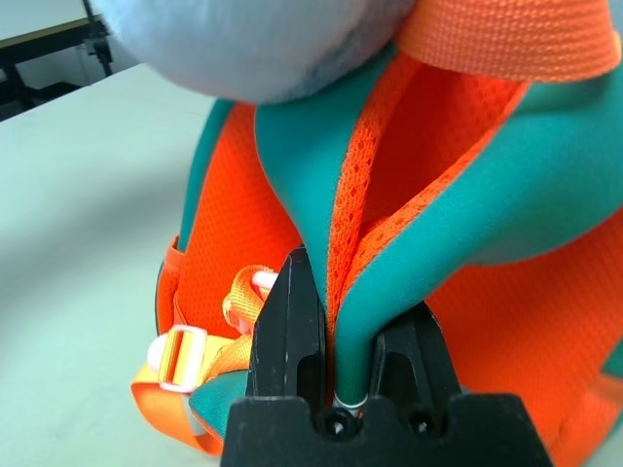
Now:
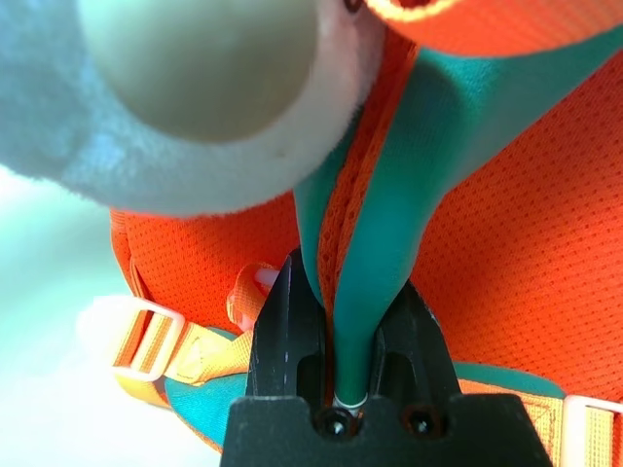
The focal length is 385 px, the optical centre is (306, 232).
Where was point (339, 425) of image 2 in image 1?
on the gripper
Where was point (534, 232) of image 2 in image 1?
hidden
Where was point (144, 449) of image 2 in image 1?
out of view
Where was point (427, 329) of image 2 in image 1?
on the gripper
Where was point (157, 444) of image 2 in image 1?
out of view
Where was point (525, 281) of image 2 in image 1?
hidden
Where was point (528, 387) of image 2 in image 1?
out of view
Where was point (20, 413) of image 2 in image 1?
out of view
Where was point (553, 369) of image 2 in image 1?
out of view
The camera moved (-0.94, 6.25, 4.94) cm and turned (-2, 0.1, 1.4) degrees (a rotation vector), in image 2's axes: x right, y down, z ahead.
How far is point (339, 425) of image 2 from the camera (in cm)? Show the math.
Same point in image 1: it moves with the camera, so can't triangulate
Depth ≈ 6.4 cm
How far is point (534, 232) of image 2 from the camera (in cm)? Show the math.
Same point in image 1: hidden, so can't triangulate
Depth ≈ 10.9 cm
